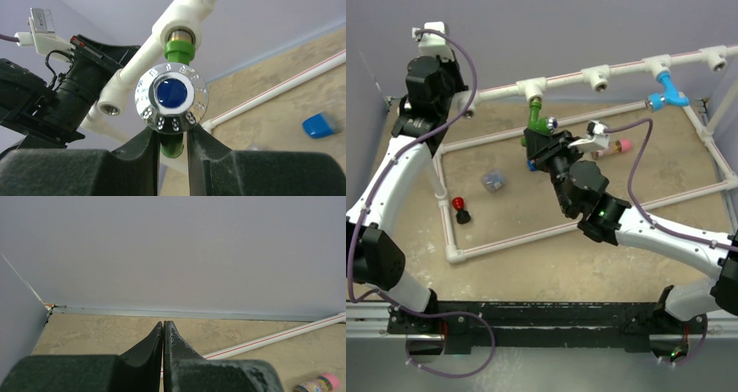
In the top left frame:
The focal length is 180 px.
Question: I'm wondering whether the chrome knob near (171, 97) is less wide than 5 cm. Write 1 for yes and 0 for no.
Answer: 1

